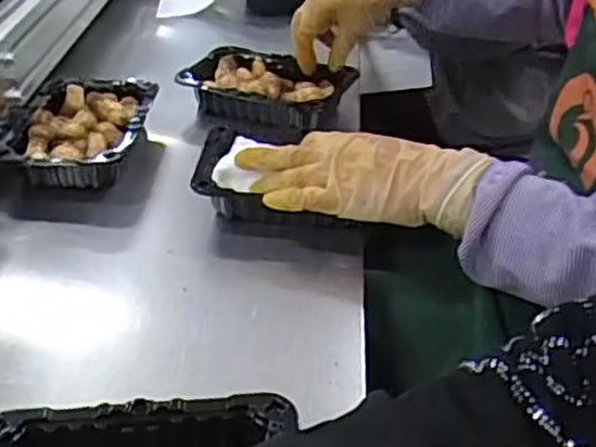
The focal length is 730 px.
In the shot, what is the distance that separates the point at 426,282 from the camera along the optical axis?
2.141 ft

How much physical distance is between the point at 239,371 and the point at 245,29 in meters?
0.686

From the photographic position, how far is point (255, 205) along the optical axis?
655mm

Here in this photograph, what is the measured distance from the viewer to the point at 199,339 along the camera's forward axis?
0.543m

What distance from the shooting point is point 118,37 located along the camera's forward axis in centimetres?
107.0

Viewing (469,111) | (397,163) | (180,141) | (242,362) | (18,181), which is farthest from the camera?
(469,111)

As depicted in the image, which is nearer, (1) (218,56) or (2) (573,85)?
(2) (573,85)

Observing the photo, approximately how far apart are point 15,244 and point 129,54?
54.0 centimetres

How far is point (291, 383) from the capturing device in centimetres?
51.1

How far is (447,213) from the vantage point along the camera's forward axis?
568mm

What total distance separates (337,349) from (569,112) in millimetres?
293

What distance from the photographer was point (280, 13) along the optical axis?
113.9 centimetres

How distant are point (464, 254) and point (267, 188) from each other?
0.585 feet

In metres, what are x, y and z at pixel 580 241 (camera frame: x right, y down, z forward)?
(0.195, 0.012, 0.512)

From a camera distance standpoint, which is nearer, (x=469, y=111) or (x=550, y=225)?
(x=550, y=225)

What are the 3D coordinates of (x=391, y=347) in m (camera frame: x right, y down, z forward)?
(0.080, 0.107, 0.632)

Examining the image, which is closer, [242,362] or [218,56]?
[242,362]

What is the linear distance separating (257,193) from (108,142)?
7.43 inches

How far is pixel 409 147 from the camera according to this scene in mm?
616

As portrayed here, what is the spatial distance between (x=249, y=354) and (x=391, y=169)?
19.1 centimetres

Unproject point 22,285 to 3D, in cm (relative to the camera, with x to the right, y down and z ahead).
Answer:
(-22.0, 5.0, 57.6)

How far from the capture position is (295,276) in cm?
60.5

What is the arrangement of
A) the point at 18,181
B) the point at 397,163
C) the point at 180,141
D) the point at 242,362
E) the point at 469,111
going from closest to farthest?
the point at 242,362
the point at 397,163
the point at 18,181
the point at 180,141
the point at 469,111
